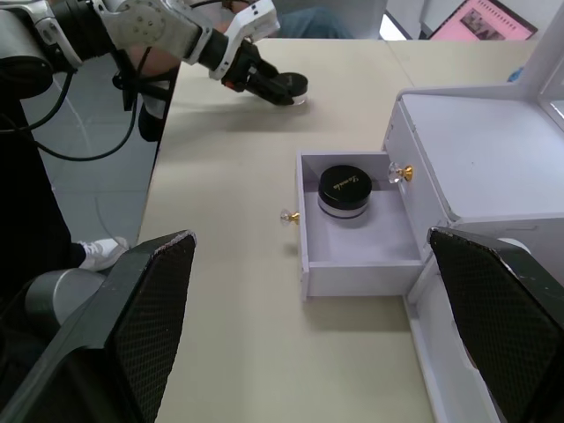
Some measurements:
Roughly how far is pixel <477, 136> from pixel <311, 218> in the actual scene? Give it in metres. Tell me briefly.
About 0.175 metres.
Where along the depth axis is pixel <311, 218>, counting from the camera? Give it in metres. Tell me briefly.
0.379 metres.
how far is pixel <293, 278> from pixel <408, 404> in real life
Give it in metres. Answer in a sentence.
It's about 0.138 metres.
Compute the depth of pixel <408, 404> in camera coordinates. Give it in metres. Tell me briefly.
Maybe 0.265 metres.
Find the distance between pixel <139, 337> and pixel <451, 198>. Give it in metres. Answer in a sentence.
That's roughly 0.224 metres.
Depth to pixel <256, 85>, please. Give it in metres. Answer in a sentence.
The camera is 0.474 metres from pixel <256, 85>.
whether pixel <293, 278> is farther from the viewer than pixel <139, 337>
(yes/no)
yes
